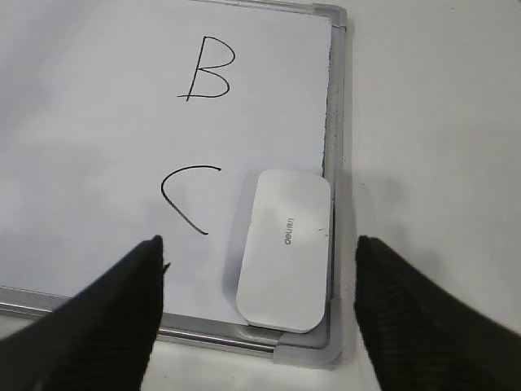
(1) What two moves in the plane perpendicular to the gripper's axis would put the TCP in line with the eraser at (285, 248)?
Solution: right 2.2 cm, down 9.1 cm
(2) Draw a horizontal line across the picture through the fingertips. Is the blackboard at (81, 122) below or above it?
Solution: above
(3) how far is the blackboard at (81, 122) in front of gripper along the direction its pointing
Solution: 28.9 cm
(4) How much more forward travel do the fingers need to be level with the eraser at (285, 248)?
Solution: 14.3 cm
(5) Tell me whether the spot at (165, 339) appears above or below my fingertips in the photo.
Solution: below
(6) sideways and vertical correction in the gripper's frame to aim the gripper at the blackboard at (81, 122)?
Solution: left 16.8 cm, down 3.9 cm
